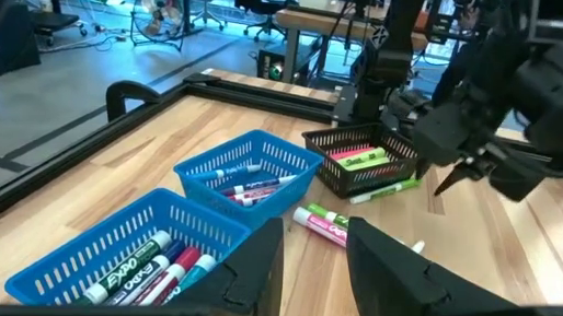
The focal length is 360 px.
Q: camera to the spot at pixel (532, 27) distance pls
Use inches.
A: around 11.4 in
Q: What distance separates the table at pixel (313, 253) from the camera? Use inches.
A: around 15.0 in
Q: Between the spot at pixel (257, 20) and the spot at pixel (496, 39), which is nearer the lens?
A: the spot at pixel (496, 39)
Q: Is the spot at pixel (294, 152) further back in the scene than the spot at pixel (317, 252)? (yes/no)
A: yes
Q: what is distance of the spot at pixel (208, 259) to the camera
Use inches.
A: around 13.0 in
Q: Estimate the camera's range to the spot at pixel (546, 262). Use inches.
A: around 16.1 in
